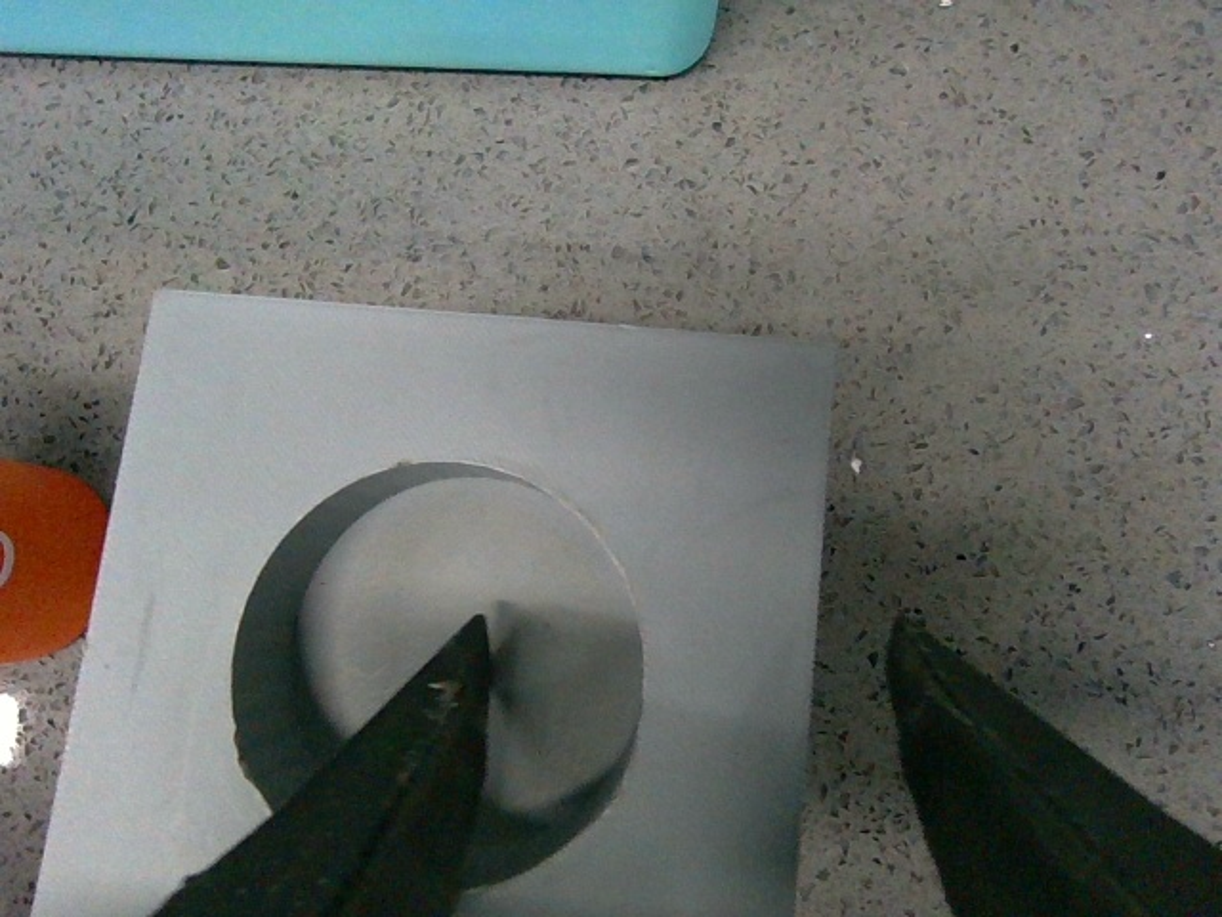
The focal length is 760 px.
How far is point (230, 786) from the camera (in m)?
0.092
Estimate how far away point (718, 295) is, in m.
0.179
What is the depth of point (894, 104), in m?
0.183
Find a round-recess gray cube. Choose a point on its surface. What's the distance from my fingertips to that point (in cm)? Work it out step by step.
Where the fingertips would meet: at (671, 638), depth ≈ 10.0 cm
Round-recess gray cube: at (724, 438), depth ≈ 9.3 cm
Ahead = object depth - fingertip depth = 9.3 - 10.0 = -0.7 cm
Right of the fingertips ≈ 0.6 cm
Down from the fingertips ≈ -2.6 cm
Distance = √(ahead² + right² + down²) = √((-0.7)² + 0.6² + (-2.6)²) = 2.8 cm
